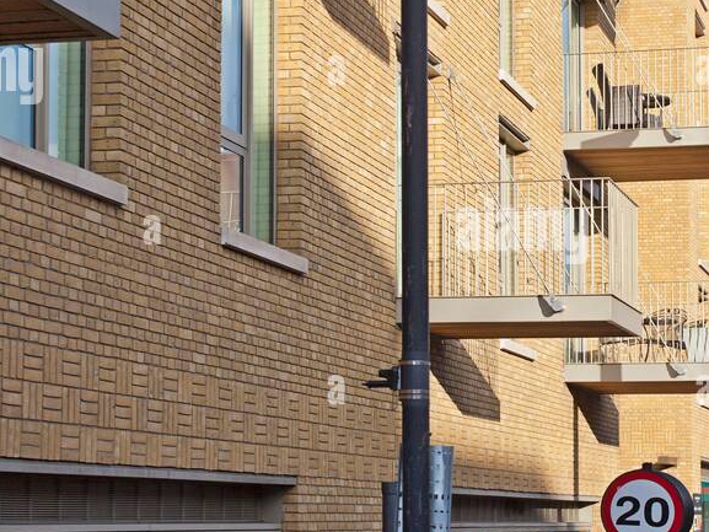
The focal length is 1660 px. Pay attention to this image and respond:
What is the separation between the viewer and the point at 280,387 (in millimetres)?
10701

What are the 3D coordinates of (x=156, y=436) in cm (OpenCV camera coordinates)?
(-105, 92, 902)

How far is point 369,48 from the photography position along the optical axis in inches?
489

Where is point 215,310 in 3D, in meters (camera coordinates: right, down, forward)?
(-0.80, 0.26, 9.78)

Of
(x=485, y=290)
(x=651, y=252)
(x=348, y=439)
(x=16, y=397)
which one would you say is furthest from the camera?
(x=651, y=252)

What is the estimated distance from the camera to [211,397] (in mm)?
9677

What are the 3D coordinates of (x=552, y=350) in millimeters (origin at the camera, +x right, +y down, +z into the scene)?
(2181, 937, 18221)

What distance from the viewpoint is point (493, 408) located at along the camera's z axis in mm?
15525

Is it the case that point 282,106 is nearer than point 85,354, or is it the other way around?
point 85,354

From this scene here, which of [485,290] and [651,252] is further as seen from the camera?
[651,252]

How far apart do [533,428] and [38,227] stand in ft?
32.4

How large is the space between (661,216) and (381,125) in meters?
14.0

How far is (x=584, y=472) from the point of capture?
772 inches

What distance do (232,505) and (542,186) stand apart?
7.51 metres

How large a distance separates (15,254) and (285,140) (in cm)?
357

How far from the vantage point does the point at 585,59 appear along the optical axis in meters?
21.7

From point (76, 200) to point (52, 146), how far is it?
1.30ft

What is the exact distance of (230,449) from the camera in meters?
9.89

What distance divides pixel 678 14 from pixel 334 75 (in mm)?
15247

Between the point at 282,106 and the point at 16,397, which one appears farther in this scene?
the point at 282,106

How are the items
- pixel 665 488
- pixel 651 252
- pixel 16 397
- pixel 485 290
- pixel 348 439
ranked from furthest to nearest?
pixel 651 252 > pixel 485 290 > pixel 348 439 > pixel 665 488 > pixel 16 397

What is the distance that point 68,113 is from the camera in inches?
344

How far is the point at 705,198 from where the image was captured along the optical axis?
28.7 m
